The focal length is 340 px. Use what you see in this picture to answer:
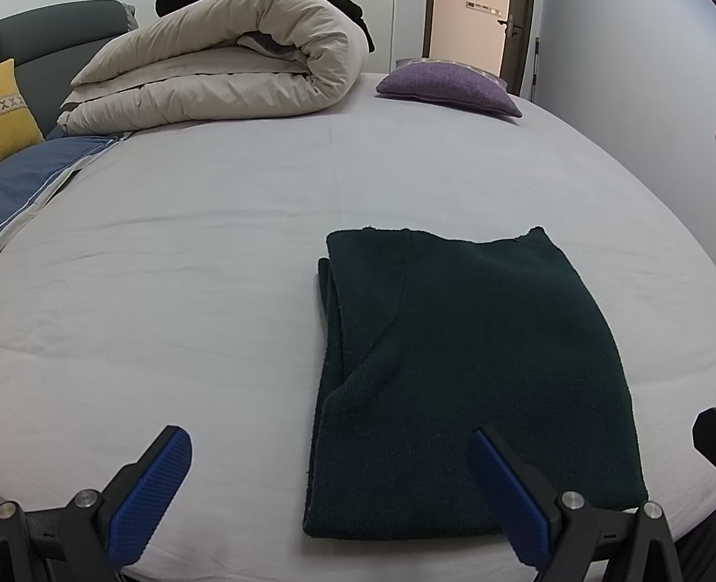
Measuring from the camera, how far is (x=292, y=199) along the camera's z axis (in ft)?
1.363

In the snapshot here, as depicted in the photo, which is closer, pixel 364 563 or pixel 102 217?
pixel 364 563

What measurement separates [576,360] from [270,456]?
22.5cm

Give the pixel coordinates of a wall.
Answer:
[656, 87]

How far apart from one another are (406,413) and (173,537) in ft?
0.537

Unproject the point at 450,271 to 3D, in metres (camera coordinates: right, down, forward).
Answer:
(0.077, -0.017, 0.272)

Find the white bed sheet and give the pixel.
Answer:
(173,289)

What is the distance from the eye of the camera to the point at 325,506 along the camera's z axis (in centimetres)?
13.5

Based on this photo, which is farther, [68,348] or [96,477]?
[68,348]

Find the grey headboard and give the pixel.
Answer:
(43,26)

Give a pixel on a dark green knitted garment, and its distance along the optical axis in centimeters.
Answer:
[469,383], 19.8 centimeters

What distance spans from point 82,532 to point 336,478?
12.5cm

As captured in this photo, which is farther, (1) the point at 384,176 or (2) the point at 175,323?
(1) the point at 384,176

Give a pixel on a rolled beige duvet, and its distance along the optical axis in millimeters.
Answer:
[228, 64], 654 millimeters

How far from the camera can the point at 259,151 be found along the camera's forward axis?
544 mm

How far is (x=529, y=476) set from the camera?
72 millimetres

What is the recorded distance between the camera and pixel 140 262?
0.318 m

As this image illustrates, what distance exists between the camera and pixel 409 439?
0.169 m

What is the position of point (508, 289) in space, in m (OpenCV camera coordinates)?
(0.124, -0.003, 0.257)

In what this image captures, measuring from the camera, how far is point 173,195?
16.85 inches

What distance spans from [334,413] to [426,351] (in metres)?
0.078

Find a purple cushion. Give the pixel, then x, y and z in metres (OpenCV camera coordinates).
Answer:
(453, 87), at (0.290, -0.603, 0.835)

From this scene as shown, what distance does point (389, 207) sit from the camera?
41.4cm
